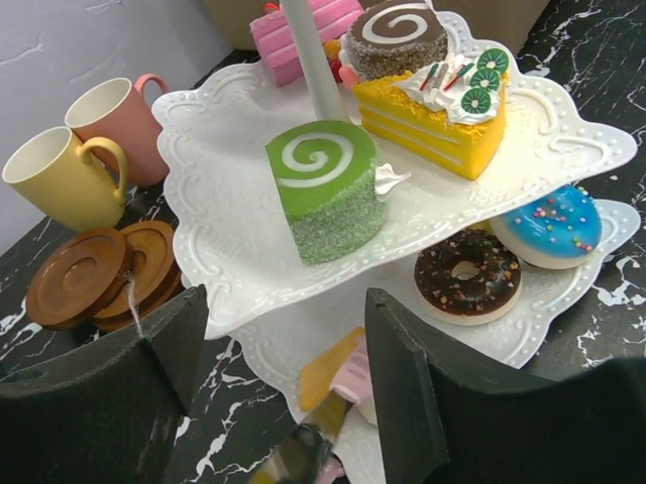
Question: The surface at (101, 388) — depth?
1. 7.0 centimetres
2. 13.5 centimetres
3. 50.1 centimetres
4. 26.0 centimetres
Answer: 1. 7.0 centimetres

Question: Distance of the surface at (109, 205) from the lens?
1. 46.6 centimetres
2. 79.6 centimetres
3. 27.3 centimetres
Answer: 1. 46.6 centimetres

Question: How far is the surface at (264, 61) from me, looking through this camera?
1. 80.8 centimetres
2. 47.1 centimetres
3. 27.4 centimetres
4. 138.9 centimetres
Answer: 3. 27.4 centimetres

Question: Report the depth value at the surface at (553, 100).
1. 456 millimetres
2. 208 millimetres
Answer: 2. 208 millimetres

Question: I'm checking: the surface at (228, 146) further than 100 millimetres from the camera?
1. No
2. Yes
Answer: 2. Yes

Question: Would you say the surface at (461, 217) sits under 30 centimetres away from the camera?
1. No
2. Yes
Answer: 2. Yes

